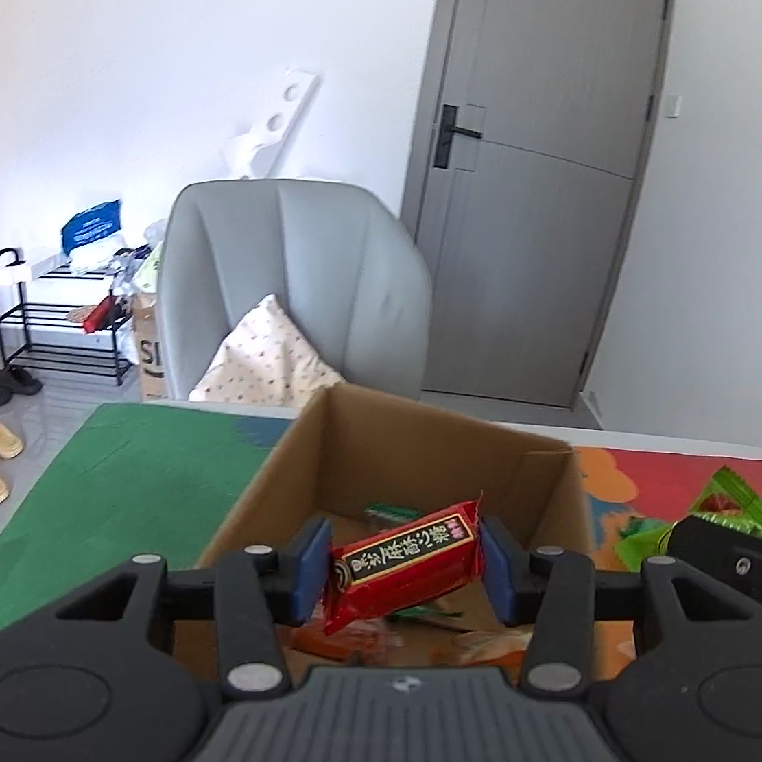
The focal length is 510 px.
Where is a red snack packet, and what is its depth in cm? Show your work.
Location: (402, 569)
Opposite edges: (389, 530), (417, 605)
Span in the image = √((417 - 389)² + (605 - 530)²) = 80 px
Real span ≈ 2.2 cm
Depth = focal length · real span / span in the image = 510 · 2.2 / 80 = 14.0 cm
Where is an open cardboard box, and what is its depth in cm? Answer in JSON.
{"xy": [413, 442], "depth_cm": 29.7}
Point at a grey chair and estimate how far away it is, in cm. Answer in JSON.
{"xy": [296, 291], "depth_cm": 80.9}
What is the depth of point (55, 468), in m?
0.326
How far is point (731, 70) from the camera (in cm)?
103.2
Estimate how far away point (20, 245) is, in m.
1.596
